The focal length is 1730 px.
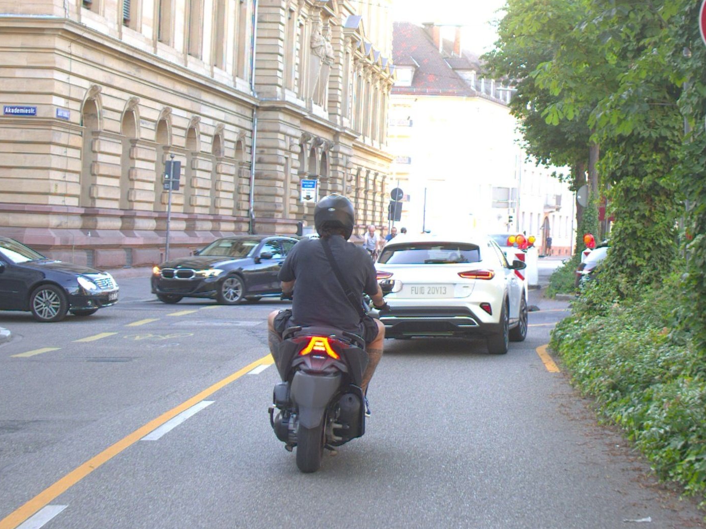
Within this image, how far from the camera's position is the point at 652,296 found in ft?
65.4

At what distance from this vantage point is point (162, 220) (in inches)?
1788

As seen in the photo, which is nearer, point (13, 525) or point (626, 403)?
point (13, 525)

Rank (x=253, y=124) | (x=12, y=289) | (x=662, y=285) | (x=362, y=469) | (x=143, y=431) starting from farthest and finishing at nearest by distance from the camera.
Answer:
(x=253, y=124) > (x=12, y=289) > (x=662, y=285) > (x=143, y=431) > (x=362, y=469)

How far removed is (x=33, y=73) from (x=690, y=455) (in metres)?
29.2

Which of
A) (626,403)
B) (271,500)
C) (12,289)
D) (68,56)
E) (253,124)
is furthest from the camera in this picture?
(253,124)

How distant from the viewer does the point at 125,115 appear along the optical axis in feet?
137

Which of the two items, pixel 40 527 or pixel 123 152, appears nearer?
pixel 40 527

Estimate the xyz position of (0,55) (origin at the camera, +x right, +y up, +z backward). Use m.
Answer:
(-7.64, 4.49, -37.40)

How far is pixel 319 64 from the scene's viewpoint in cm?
6608

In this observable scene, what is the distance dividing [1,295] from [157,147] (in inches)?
657

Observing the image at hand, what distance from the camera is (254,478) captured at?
1042cm

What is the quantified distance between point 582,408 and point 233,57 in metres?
40.8

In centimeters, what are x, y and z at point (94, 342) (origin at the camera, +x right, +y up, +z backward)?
(-348, -105, -2329)

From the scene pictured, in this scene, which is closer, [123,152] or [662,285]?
[662,285]

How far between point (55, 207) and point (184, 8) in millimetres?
11902

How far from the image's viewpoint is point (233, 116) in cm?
5346

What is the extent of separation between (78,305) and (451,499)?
19132 mm

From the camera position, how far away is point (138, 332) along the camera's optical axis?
2544cm

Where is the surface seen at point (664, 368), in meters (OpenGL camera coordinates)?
(2.46, -0.82, -13.72)

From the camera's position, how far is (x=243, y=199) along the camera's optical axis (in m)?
55.5

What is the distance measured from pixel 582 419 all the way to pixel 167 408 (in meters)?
3.47

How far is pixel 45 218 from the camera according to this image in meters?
37.3
